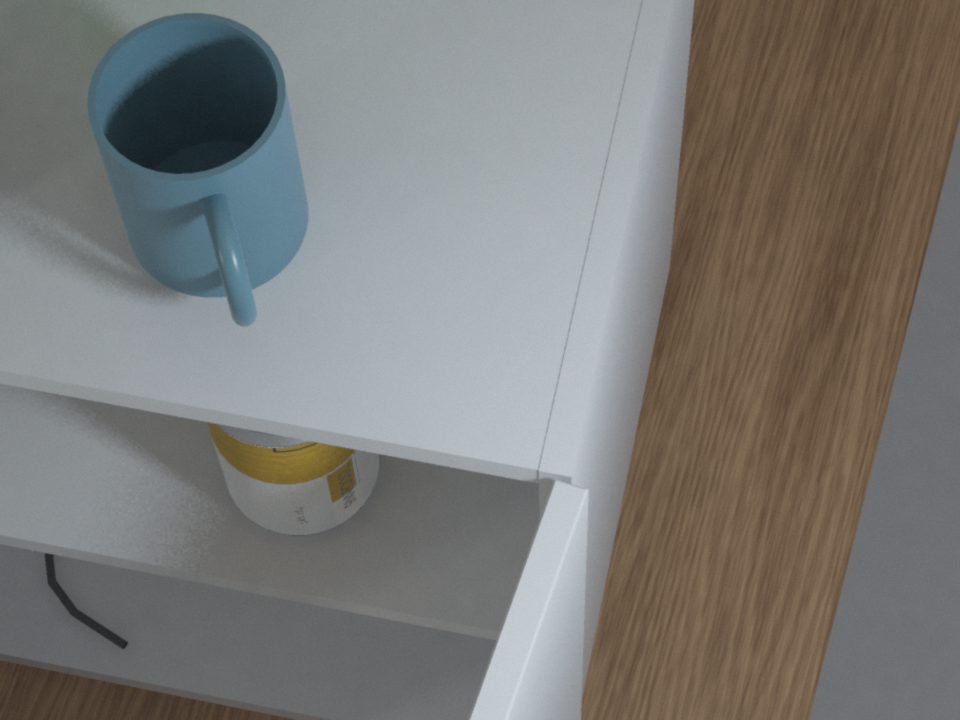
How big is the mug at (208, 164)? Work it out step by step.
True size ≈ 11.6 cm
Opposite edges: (160, 18), (255, 305)
Size in the image = √((255 - 160)² + (305 - 18)²) = 302 px
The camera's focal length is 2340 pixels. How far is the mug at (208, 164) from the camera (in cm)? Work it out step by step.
Depth = focal length · true size / size in the image = 2340 · 11.6 / 302 = 89.9 cm
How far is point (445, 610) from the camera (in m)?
1.086
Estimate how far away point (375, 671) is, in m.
1.278
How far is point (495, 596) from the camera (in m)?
1.088
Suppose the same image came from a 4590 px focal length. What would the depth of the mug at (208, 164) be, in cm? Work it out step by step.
Depth = focal length · true size / size in the image = 4590 · 11.6 / 302 = 176.3 cm
